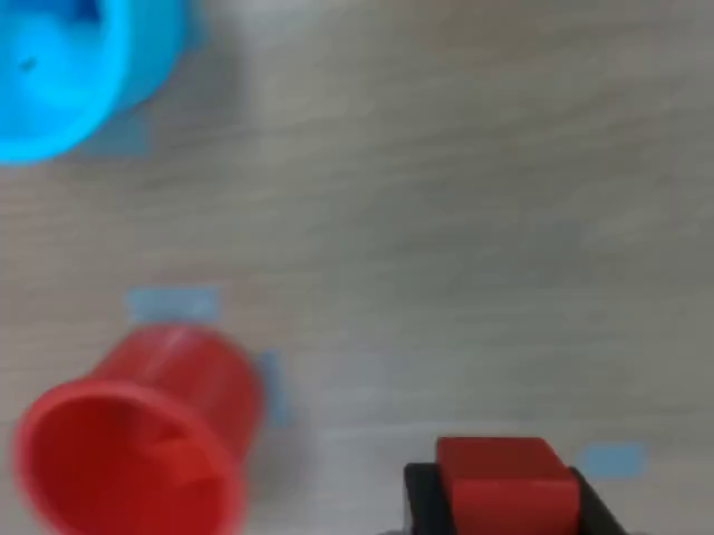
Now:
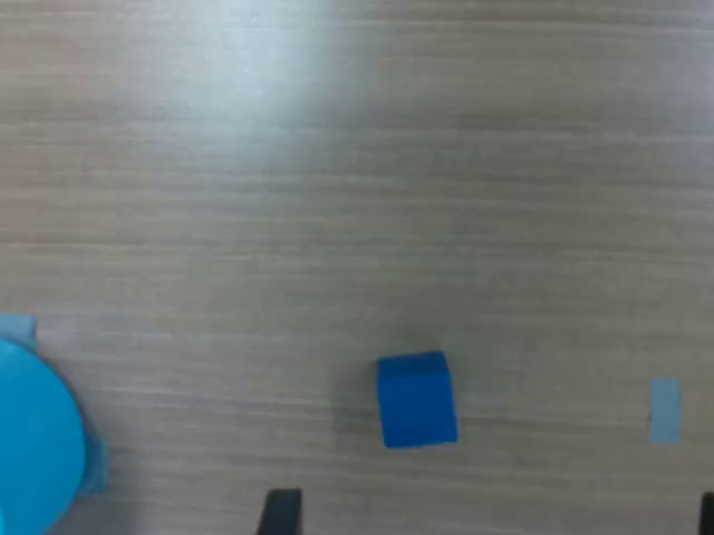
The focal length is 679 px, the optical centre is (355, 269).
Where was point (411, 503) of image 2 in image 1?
[510, 0]
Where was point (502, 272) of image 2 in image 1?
out of view
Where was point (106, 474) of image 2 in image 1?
[209, 22]
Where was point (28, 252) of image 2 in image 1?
out of view
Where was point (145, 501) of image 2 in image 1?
[250, 44]
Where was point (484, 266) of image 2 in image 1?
out of view
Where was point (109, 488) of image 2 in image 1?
[215, 37]
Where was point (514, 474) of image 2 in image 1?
out of view
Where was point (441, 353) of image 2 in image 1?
out of view
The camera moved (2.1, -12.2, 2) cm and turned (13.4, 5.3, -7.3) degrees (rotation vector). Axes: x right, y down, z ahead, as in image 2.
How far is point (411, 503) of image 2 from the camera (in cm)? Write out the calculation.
Same point in image 1: (510, 0)
Lens distortion: small
With the camera's turn undone = (510, 0) rotated by (-13.4, -5.3, 7.3) degrees = (459, 190)
Shift in y = 190 - 503 = -313 px
Pixels from centre = 190 - 269 = -79 px
Depth = (focal length * move down - pixels from centre * move ahead) / shift = (679 * (-12.2) - (-79) * 2) / (-313) = (-8283.8 - (-158)) / (-313) = -8125.8 / (-313) = 26.0 cm
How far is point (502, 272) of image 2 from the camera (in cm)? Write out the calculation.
Same point in image 1: out of view, so can't triangulate
Depth ~ 25.0 cm
